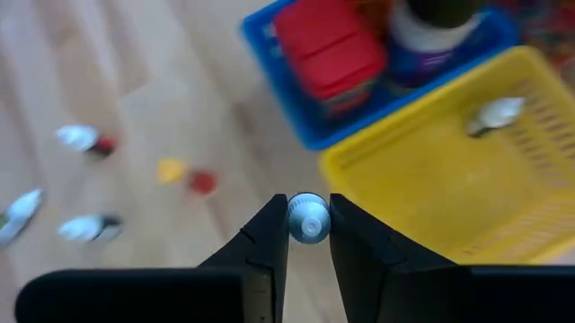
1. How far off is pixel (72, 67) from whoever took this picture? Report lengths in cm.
It's roughly 29.4 centimeters from the lens.
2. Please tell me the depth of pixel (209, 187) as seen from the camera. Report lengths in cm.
24.6 centimeters.
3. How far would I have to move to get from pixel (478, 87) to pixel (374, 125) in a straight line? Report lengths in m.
Roughly 0.086 meters.
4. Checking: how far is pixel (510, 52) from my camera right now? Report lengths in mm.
Pixel (510, 52) sits about 181 millimeters away.
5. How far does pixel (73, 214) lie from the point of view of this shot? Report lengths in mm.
Roughly 258 millimeters.
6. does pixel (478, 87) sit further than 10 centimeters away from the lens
Yep.
